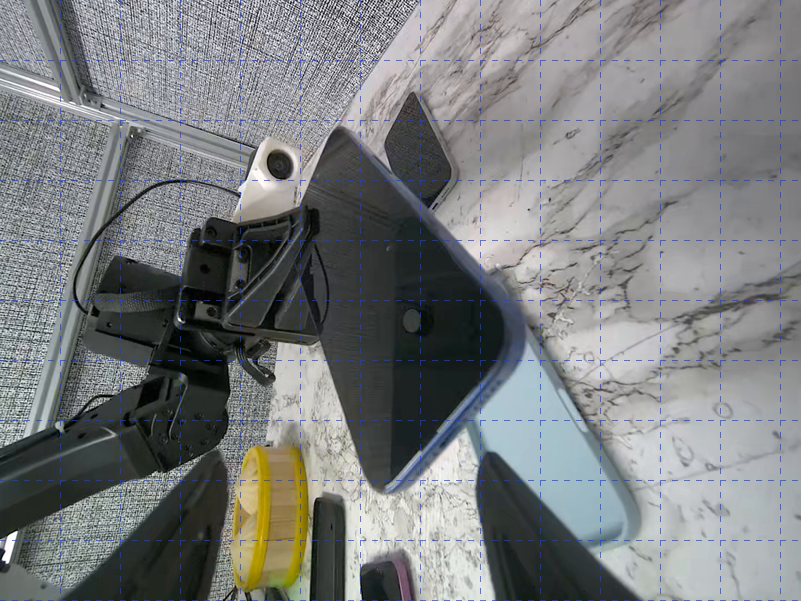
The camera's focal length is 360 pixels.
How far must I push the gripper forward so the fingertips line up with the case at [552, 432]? The forward distance from the fingertips along the gripper's pointing direction to the case at [552, 432] is 7.7 centimeters.
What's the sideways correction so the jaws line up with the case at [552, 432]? Laterally, the case at [552, 432] lies away from the gripper tips by 11.4 centimeters right.
